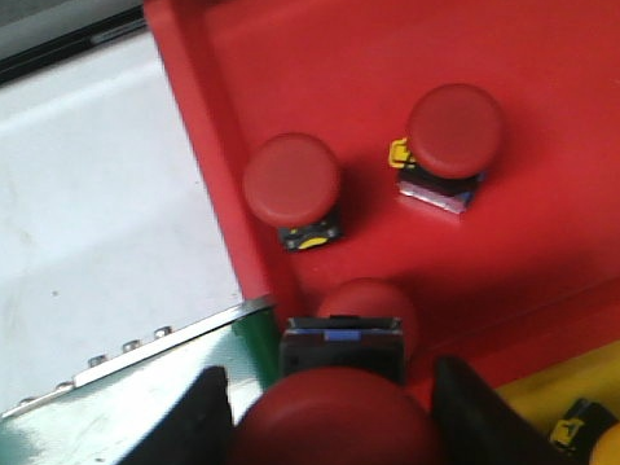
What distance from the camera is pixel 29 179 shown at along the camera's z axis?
34.5cm

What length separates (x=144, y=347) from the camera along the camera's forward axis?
0.247m

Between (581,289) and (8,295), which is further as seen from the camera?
(8,295)

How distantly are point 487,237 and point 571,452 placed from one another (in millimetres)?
106

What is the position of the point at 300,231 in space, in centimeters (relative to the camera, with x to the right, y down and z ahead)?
(-0.4, -0.1, 28.1)

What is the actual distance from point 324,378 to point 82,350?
25.7 cm

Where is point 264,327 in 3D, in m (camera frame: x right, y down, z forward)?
(-0.018, 0.037, 0.249)

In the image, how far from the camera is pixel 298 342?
113 mm

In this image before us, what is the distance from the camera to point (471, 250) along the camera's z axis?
0.311 m

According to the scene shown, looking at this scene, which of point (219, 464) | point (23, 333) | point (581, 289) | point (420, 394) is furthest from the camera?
point (23, 333)

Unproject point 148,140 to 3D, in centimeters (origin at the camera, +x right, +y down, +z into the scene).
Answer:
(-8.6, -4.9, 34.4)

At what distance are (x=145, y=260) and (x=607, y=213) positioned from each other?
231 millimetres

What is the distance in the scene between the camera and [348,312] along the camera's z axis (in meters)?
0.236

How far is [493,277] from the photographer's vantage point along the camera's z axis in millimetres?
307

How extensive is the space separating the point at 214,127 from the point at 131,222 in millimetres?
70

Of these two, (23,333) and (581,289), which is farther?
(23,333)

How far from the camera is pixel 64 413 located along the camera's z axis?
249 mm

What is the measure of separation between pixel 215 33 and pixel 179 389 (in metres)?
0.197

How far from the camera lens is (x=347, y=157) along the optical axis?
1.072ft

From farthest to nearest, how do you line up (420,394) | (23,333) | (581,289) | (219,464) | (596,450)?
(23,333) > (581,289) > (420,394) > (596,450) > (219,464)

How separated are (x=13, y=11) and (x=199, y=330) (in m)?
0.169

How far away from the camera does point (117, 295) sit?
0.328 m

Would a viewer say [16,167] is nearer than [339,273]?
No
